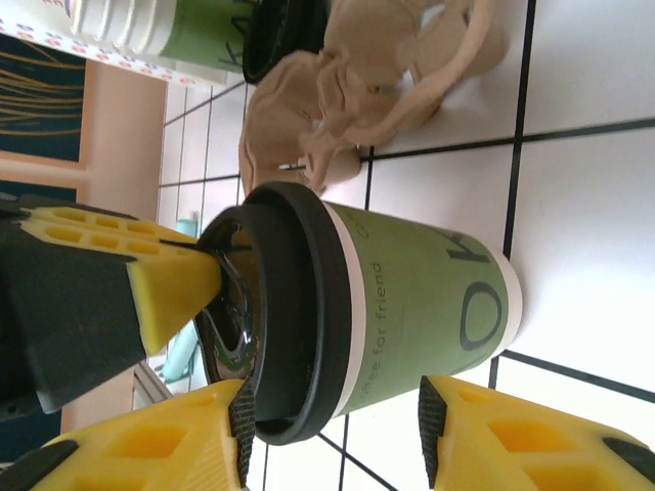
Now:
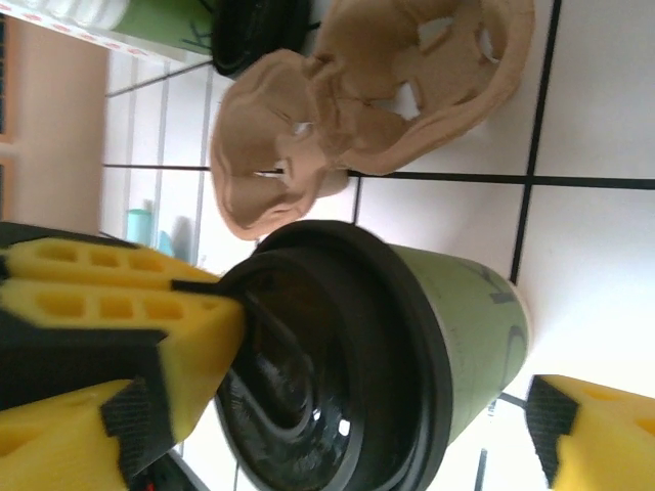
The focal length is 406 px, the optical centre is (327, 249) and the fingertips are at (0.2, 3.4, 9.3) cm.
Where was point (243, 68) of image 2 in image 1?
[266, 73]
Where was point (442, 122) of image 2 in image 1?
[427, 85]
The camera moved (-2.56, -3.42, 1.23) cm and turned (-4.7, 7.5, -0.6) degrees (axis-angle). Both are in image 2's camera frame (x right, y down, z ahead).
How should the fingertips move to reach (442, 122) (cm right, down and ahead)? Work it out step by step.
Match in image 1: (427, 85)
Lens distortion: small
With the camera's turn undone = (427, 85) rotated by (4.7, -7.5, 0.6) degrees = (377, 50)
Disparity in y = 50 - 122 = -72 px
Pixels from centre = 50 - 249 = -199 px
Depth = (focal length × move down - pixels from centre × move ahead) / disparity = (406 × (-3.42) - (-199) × 1.23) / (-72) = (-1388.52 - (-244.77)) / (-72) = -1143.75 / (-72) = 15.9 cm
Right of the camera = (x - centre x) × depth / focal length = (442 - 327) × 15.9 / 406 = 4.5 cm
Down from the camera = (y - centre y) × depth / focal length = (122 - 249) × 15.9 / 406 = -5.0 cm
Offset = (right, down, depth) - fingertips = (4.5, -5.0, 15.9) - (0.2, 3.4, 9.3) = (4.3, -8.4, 6.6) cm
Is that point where the fingertips would close? no
